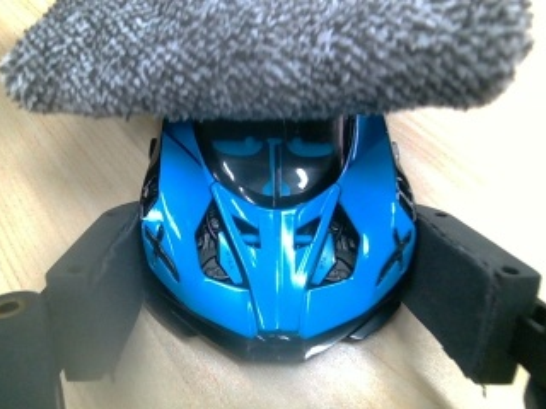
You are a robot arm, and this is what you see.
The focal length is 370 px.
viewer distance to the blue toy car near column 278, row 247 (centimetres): 7.3
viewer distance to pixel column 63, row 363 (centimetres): 6.5
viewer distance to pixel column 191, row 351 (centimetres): 9.5
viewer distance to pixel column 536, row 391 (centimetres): 6.5
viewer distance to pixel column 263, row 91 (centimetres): 7.7
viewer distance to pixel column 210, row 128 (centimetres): 8.3
